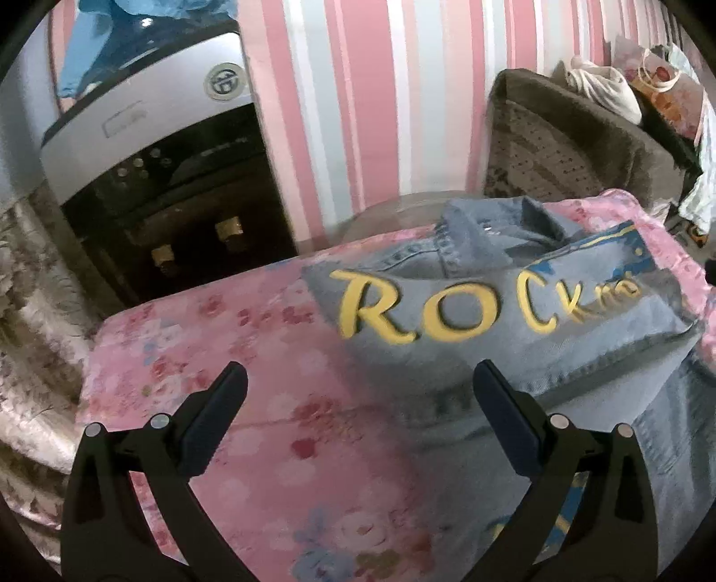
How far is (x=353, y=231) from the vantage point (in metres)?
0.675

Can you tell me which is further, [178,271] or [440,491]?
[178,271]

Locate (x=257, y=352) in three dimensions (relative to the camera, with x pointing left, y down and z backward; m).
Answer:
(0.087, 0.056, -0.225)

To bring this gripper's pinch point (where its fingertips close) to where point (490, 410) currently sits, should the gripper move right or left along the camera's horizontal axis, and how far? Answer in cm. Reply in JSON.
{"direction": "right", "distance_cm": 5.1}

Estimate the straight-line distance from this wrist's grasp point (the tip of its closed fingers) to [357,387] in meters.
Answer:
0.076

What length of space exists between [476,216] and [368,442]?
10.84 inches

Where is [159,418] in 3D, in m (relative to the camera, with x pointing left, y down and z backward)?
(0.060, 0.040, -0.061)

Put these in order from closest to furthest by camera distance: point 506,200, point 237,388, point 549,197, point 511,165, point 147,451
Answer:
point 147,451 → point 237,388 → point 506,200 → point 549,197 → point 511,165

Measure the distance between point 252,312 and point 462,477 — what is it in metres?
0.229

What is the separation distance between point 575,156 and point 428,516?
0.718m

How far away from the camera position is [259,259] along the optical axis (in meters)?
0.452

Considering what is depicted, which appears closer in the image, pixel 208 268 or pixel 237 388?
pixel 237 388

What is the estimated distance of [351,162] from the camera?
0.675m

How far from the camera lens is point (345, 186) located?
721mm

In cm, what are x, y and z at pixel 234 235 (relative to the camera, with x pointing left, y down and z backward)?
(20.7, -8.6, -42.7)

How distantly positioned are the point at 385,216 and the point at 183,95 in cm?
57.9

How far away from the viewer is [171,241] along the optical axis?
0.386 metres

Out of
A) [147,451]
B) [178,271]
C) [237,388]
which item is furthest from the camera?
[178,271]

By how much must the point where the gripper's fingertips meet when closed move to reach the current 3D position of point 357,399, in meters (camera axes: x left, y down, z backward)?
(0.000, 0.046, -0.059)

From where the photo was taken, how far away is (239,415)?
18.4 centimetres

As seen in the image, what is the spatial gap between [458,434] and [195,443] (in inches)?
5.92

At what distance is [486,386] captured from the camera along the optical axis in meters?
0.096

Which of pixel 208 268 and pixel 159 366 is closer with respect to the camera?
pixel 159 366

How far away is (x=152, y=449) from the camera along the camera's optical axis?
49mm

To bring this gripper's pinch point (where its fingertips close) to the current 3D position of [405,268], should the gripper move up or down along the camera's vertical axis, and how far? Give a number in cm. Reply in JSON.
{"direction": "up", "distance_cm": 5.1}

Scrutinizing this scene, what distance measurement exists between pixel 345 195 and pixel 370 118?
228 mm

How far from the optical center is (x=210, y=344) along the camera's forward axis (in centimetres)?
23.4
